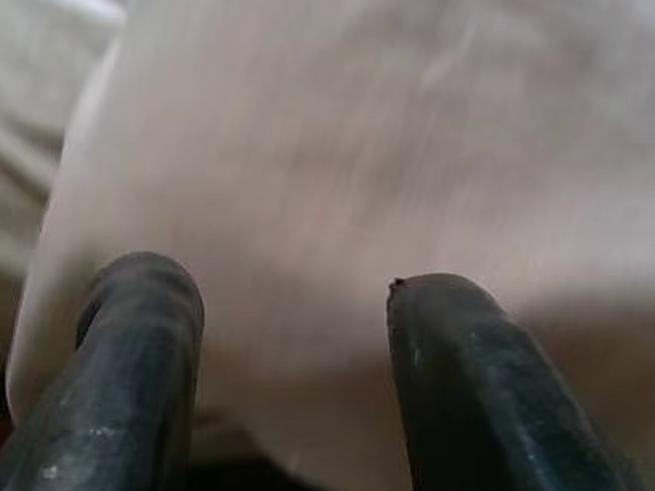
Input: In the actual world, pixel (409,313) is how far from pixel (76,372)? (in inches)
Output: 2 inches
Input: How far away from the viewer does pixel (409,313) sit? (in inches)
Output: 4 inches
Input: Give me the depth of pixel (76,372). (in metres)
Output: 0.06 metres
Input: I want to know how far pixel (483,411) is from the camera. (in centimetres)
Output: 6 centimetres
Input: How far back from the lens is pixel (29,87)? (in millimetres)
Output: 242 millimetres
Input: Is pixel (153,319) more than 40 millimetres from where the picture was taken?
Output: yes
